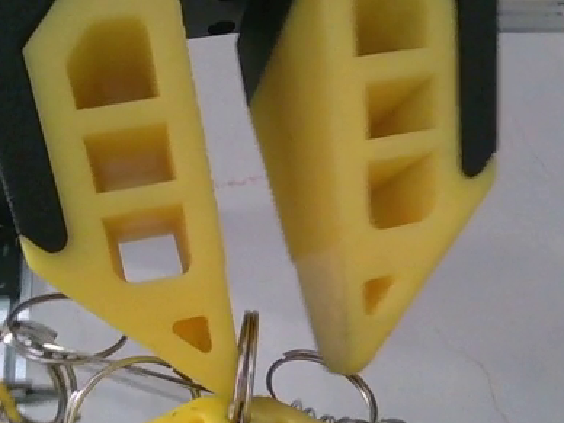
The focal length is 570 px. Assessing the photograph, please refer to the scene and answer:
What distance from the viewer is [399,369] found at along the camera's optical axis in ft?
1.731

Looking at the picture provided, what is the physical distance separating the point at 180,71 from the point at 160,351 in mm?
39

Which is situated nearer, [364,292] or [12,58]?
[12,58]

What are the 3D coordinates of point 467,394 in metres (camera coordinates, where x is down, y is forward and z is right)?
(0.166, 0.529, 0.167)

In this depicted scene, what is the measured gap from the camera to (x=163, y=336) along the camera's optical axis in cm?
8.0

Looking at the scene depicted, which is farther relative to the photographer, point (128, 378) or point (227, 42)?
point (227, 42)

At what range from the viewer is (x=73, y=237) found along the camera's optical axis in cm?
7.4

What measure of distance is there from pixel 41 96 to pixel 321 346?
2.45 inches

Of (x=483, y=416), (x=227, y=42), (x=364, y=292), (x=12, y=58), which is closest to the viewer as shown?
(x=12, y=58)

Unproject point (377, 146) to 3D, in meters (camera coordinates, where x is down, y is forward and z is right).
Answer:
(-0.009, 0.084, 0.014)

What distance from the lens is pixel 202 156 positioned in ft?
0.253

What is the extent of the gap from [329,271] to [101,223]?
3.7cm

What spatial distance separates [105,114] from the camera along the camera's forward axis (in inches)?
2.85

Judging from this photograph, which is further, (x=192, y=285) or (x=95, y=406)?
(x=95, y=406)

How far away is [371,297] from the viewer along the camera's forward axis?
0.090m

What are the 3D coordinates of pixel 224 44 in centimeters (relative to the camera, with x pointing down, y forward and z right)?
(-19.4, 66.3, -6.7)

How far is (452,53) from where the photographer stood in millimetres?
84

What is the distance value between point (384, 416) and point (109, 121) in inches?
19.21

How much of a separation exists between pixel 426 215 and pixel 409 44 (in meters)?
0.025

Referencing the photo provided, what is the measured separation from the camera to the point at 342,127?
0.270 feet

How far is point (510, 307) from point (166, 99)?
0.565m

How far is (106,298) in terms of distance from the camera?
0.077 meters

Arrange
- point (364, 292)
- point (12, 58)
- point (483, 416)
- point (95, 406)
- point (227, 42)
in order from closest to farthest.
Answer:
point (12, 58), point (364, 292), point (95, 406), point (483, 416), point (227, 42)
